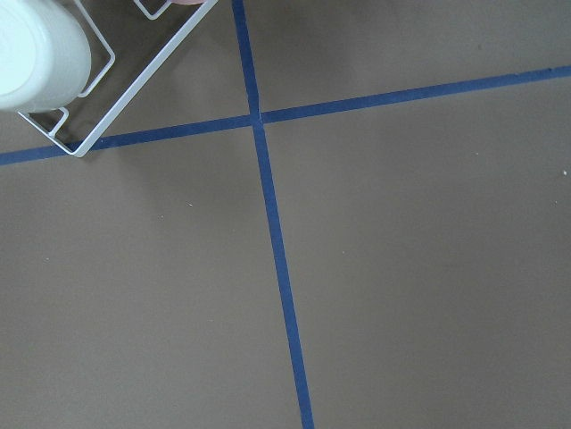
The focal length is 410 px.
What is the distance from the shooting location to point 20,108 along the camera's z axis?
0.211m

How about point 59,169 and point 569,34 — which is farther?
point 569,34

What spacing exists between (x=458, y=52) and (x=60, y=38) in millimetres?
313

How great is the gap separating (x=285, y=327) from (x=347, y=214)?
4.35 inches

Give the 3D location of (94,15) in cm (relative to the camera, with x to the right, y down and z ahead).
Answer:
(-16.1, -16.9, 34.8)

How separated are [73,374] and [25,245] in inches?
4.50

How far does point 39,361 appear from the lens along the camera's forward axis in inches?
13.53

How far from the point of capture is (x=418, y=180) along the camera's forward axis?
1.187 feet

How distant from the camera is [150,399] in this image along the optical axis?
348 mm

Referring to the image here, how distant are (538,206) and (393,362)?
188mm

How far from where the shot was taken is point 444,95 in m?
0.364

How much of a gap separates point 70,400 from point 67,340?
50mm

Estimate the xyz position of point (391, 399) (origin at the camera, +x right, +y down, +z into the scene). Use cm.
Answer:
(9.1, 15.7, 35.8)

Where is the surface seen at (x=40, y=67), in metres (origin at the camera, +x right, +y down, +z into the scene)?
(-0.117, -0.071, 0.198)

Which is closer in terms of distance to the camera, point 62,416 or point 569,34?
point 62,416

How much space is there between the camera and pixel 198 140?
13.90 inches

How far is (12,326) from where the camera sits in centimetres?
34.3

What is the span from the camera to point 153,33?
0.351 metres

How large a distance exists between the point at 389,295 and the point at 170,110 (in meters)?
0.245

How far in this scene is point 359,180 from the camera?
359mm
